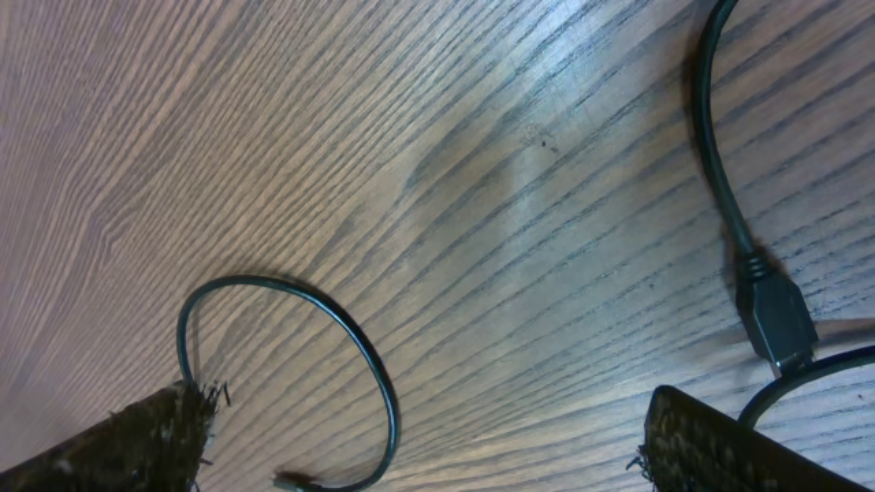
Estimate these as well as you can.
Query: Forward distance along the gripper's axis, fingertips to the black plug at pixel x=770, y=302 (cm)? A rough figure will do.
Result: roughly 4 centimeters
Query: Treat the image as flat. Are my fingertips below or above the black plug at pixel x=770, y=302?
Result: below
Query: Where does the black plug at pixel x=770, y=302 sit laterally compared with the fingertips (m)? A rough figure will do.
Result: 0.10 meters right
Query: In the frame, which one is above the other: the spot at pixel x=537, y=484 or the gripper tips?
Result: the gripper tips
